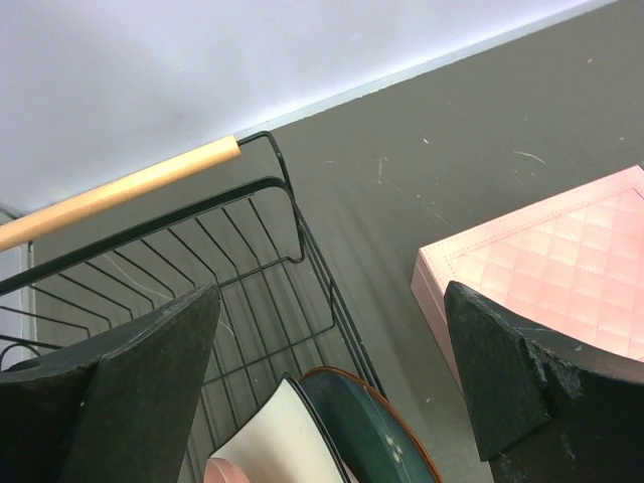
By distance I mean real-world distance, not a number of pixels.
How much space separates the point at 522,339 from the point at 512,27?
0.70 metres

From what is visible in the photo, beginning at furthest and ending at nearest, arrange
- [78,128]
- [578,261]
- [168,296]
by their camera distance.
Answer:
[78,128]
[168,296]
[578,261]

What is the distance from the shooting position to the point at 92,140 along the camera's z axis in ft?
1.74

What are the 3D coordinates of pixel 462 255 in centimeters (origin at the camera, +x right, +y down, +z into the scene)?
(12.2, 1.2, 35.3)

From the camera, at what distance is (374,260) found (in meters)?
0.47

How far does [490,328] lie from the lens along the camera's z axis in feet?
0.34

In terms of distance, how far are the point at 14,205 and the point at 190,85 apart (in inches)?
12.71

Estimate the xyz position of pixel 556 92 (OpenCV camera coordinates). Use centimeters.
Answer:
(32.8, -21.4, 55.5)

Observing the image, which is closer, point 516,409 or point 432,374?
point 516,409

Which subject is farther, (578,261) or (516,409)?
(578,261)

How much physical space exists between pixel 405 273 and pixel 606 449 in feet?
1.32

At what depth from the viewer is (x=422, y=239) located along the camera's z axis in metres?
0.48

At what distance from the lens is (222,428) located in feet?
1.32

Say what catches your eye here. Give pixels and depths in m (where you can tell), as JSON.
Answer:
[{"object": "dark teal plate", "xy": [371, 433], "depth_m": 0.252}, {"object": "dish rack", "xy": [358, 352]}, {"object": "white plate", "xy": [281, 433], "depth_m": 0.269}]

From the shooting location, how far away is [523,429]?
87 millimetres

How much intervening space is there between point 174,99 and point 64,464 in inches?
21.13

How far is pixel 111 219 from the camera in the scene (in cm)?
54.7

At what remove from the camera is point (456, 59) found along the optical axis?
606 millimetres
